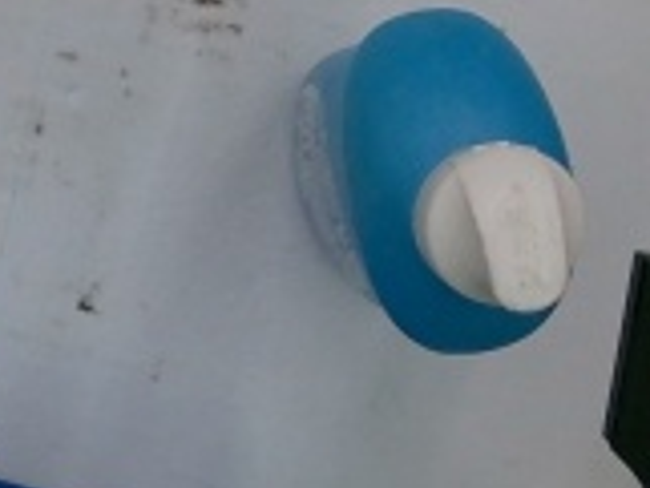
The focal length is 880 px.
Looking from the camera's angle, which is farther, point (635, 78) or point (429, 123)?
point (635, 78)

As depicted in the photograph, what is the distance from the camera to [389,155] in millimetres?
204

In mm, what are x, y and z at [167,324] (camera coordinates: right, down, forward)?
(-68, 35, 368)

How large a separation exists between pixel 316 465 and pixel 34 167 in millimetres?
176

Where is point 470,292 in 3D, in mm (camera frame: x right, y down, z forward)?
(29, 10, 183)

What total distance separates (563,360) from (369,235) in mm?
209

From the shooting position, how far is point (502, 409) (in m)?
0.389

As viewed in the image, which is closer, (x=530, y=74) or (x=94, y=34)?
(x=530, y=74)

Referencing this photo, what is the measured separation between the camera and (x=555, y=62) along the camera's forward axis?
0.375m

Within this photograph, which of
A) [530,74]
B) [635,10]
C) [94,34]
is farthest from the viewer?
[635,10]

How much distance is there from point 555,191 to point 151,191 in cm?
21.5

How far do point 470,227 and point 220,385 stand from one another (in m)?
0.218

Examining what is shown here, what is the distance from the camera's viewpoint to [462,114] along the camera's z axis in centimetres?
20.1

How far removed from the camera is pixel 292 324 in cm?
37.4

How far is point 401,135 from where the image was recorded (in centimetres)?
20.3

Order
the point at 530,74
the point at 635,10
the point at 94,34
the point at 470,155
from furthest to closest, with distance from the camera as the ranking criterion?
the point at 635,10, the point at 94,34, the point at 530,74, the point at 470,155

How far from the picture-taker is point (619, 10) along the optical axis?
376 millimetres

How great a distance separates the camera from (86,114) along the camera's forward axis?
0.354 metres

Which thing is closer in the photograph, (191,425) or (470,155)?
(470,155)

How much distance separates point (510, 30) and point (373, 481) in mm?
199

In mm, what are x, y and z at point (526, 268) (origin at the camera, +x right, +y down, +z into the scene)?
(38, 5, 175)

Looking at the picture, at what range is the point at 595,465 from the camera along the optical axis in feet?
1.304

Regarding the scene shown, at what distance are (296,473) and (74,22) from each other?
213 millimetres
